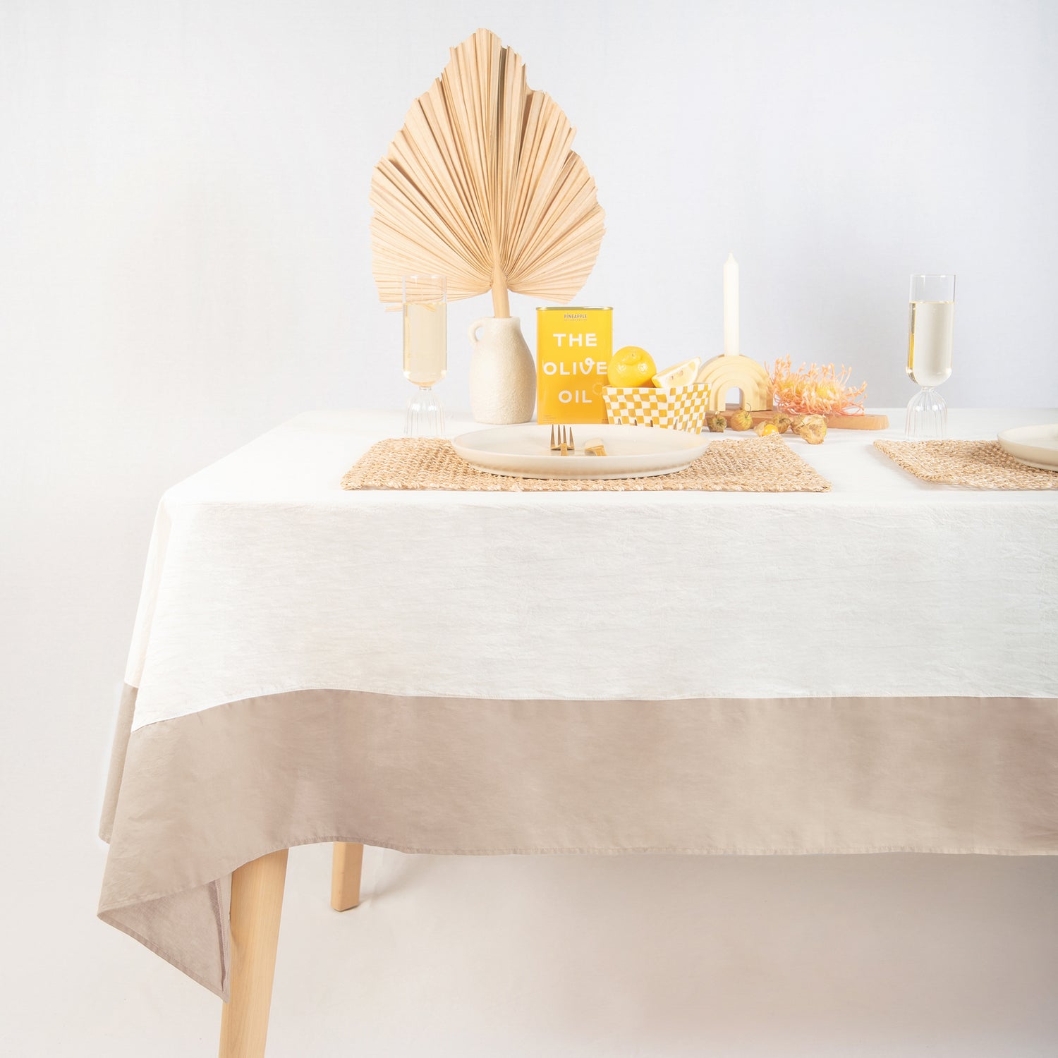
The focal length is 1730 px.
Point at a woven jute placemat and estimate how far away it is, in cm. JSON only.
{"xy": [702, 475], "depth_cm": 168.5}
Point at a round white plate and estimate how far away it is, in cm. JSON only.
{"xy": [613, 465], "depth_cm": 164.1}
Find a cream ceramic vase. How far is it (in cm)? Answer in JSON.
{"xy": [501, 372], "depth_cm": 206.5}
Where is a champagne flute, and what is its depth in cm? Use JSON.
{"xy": [929, 353], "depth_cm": 187.3}
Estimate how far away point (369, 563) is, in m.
1.602
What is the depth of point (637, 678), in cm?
160.5
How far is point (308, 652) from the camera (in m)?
1.607
